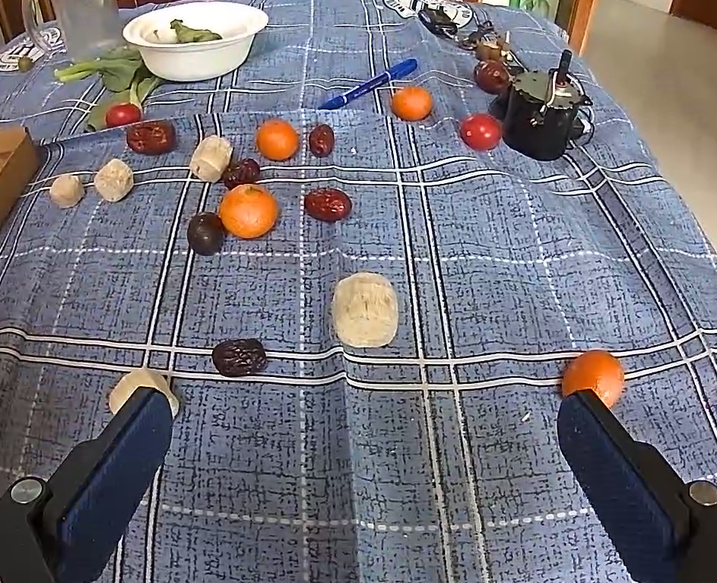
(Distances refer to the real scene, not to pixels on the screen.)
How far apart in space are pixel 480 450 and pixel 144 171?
0.310 m

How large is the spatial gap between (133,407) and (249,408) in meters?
0.133

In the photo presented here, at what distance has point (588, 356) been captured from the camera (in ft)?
0.692

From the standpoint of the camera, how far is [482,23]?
0.508 metres

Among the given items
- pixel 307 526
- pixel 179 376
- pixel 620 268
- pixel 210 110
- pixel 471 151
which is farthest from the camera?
pixel 210 110

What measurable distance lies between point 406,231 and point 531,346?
110 millimetres

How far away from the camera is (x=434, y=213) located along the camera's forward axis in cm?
30.6

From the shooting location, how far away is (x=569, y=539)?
178 mm

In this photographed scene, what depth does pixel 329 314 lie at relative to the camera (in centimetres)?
25.4

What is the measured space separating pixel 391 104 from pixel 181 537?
351mm

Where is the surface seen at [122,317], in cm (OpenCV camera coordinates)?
(-14.0, 1.7, 25.3)

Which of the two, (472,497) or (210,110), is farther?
(210,110)

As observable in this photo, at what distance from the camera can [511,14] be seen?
0.546 metres

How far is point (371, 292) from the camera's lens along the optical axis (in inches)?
9.10

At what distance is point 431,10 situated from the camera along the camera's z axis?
0.521 meters

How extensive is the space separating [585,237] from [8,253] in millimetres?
414

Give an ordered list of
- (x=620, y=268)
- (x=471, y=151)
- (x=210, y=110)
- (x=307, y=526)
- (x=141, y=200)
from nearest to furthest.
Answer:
(x=307, y=526) < (x=620, y=268) < (x=141, y=200) < (x=471, y=151) < (x=210, y=110)

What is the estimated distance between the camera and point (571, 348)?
239 mm

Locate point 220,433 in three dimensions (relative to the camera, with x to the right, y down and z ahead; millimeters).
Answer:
(-67, 70, 214)

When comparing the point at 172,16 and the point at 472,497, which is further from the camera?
the point at 172,16

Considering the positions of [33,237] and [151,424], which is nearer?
[151,424]

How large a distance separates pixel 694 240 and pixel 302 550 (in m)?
0.332

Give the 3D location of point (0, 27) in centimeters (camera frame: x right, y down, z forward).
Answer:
(-124.4, -87.0, 105.2)
